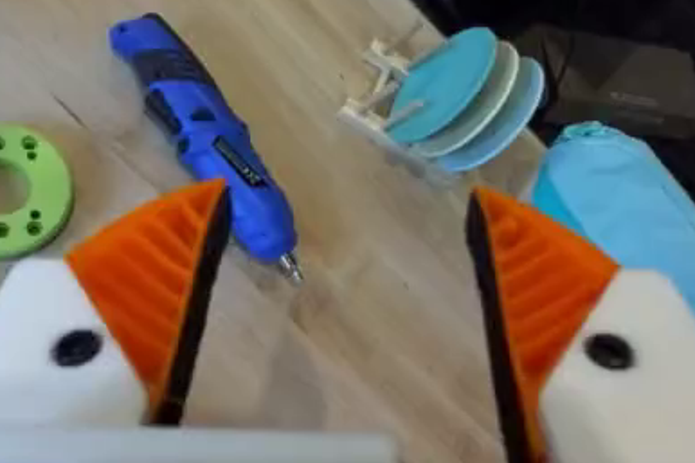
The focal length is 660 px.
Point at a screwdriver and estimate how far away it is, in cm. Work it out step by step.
Position in the image: (204, 143)
Opposite edges: (130, 20), (298, 268)
Size in the image = √((298 − 130)² + (268 − 20)²) = 300 px
True size ≈ 22.4 cm
Distance = focal length × true size ÷ size in the image = 660 × 22.4 ÷ 300 = 49.3 cm
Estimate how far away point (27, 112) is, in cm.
46.9
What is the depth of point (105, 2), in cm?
51.7
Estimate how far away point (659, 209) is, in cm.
52.1
